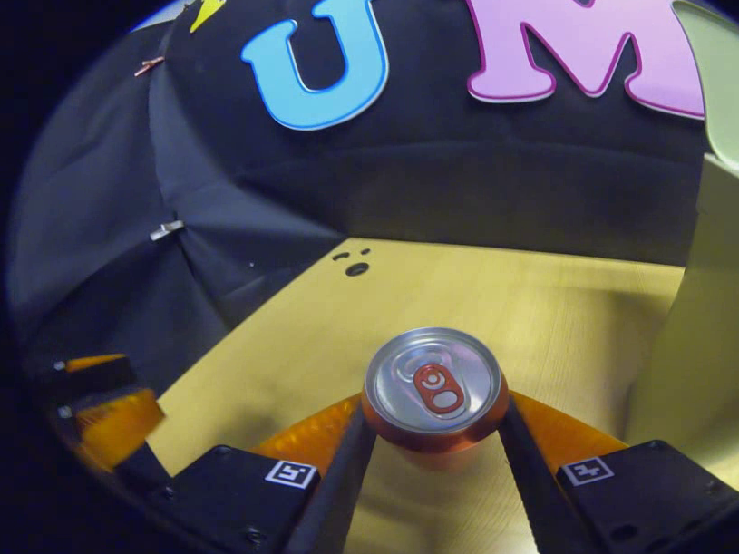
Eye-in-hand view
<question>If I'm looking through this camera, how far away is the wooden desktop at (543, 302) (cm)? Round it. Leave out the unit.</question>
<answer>38</answer>
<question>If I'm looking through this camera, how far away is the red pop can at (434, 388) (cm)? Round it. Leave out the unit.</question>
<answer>10</answer>
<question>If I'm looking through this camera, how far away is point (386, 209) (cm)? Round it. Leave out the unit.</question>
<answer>58</answer>
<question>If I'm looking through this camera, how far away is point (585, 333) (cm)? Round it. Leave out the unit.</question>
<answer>30</answer>
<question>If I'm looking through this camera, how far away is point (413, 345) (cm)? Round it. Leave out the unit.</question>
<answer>11</answer>
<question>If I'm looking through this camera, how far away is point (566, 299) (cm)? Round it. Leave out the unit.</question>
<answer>37</answer>
